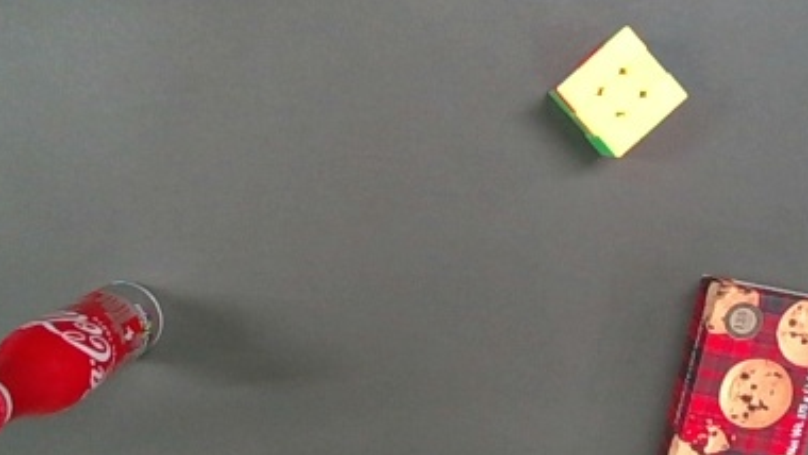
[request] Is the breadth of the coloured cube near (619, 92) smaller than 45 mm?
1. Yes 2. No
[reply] 2. No
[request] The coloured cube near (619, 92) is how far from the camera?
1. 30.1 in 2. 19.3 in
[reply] 2. 19.3 in
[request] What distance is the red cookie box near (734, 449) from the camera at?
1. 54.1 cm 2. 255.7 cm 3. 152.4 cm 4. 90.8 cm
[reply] 1. 54.1 cm
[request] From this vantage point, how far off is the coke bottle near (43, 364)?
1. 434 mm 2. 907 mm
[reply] 1. 434 mm
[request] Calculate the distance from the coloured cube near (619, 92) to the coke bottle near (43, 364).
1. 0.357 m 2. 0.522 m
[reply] 1. 0.357 m
